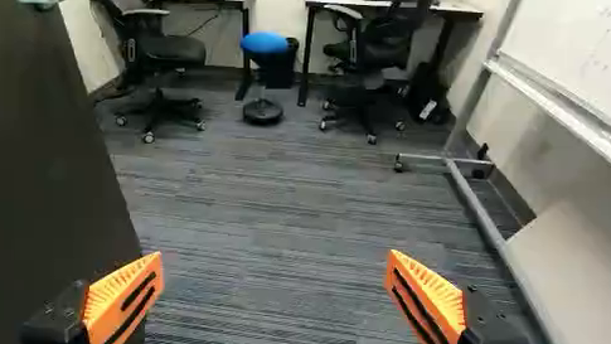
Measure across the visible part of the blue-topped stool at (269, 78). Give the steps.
Actual size ≈ 60.6 cm
Opposite edges: (269, 32), (269, 124)
Size in the image = 124 - 32 = 92 px
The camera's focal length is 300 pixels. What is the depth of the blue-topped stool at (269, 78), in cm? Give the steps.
Distance from the camera = focal length · actual size / size in the image = 300 · 60.6 / 92 = 197.6 cm
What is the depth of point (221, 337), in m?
1.045
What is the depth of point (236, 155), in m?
1.930
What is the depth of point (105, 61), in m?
2.530
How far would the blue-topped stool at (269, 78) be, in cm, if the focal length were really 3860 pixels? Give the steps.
Distance from the camera = focal length · actual size / size in the image = 3860 · 60.6 / 92 = 2542.6 cm
